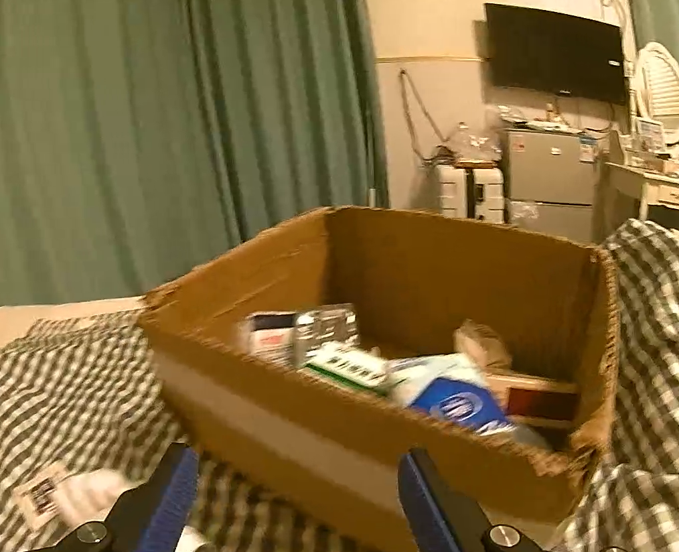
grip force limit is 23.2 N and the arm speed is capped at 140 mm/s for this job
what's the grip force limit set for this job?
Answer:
23.2 N
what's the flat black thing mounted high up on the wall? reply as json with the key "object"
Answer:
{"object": "tv"}
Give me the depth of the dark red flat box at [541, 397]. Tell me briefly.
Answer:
Looks like 23.6 cm.
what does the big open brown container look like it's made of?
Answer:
corrugated cardboard
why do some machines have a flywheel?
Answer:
a flywheel stores rotational energy so the machine's speed stays steadier.
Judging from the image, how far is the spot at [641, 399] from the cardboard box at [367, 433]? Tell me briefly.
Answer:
Roughly 25.9 cm in a straight line.
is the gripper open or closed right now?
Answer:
it's open
